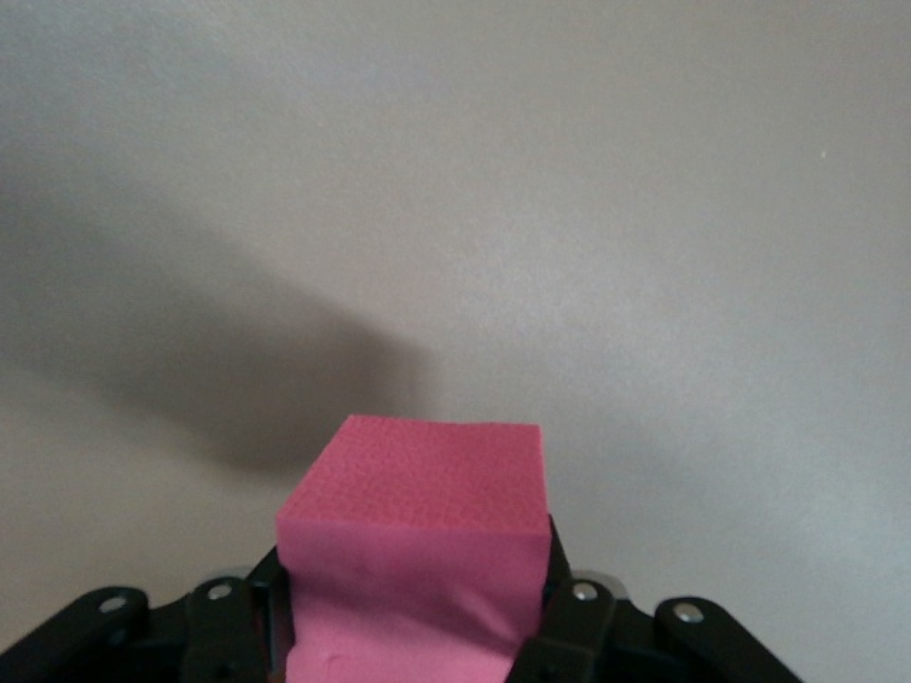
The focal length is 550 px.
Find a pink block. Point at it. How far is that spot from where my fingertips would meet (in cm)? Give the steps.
Where the fingertips would meet: pixel (425, 556), depth: about 16.4 cm
Pink block: pixel (416, 527), depth: about 11.8 cm
Ahead = object depth - fingertip depth = 11.8 - 16.4 = -4.6 cm
Right of the fingertips: about 0.1 cm
Down from the fingertips: about -2.4 cm
Distance = sqrt(ahead^2 + right^2 + down^2) = sqrt((-4.6)^2 + 0.1^2 + (-2.4)^2) = 5.2 cm
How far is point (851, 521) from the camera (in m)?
0.30
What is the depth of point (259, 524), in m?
0.23
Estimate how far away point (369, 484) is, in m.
0.14
